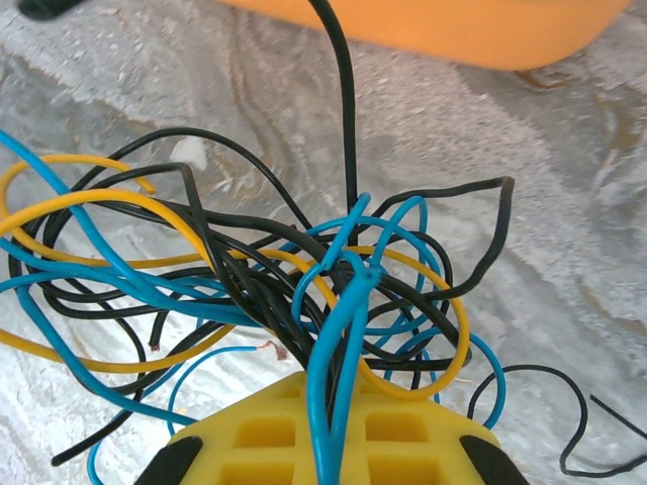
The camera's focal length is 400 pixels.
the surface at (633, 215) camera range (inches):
6
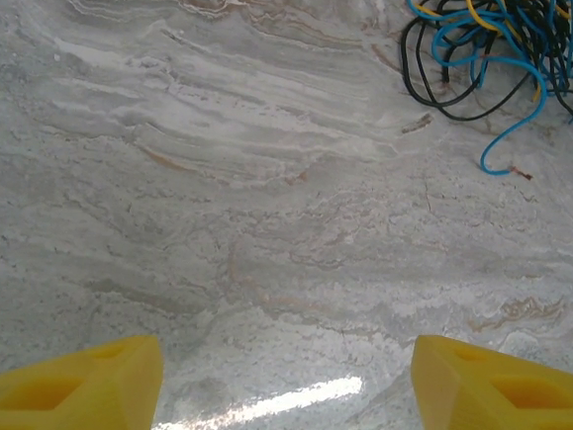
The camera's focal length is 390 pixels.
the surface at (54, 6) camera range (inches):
6
